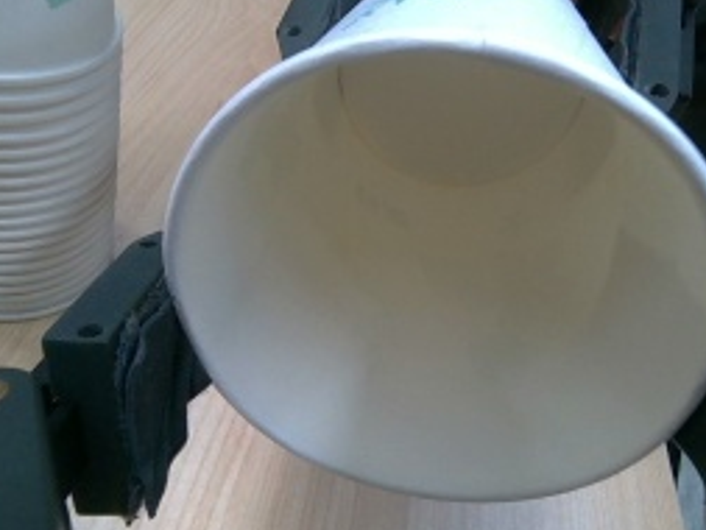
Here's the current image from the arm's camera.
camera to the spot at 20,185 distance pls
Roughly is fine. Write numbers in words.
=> one hundred seventy-six millimetres
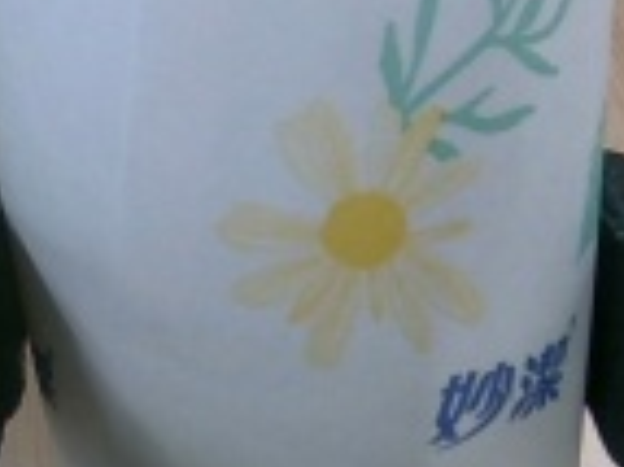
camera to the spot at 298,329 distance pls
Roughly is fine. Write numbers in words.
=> seventy millimetres
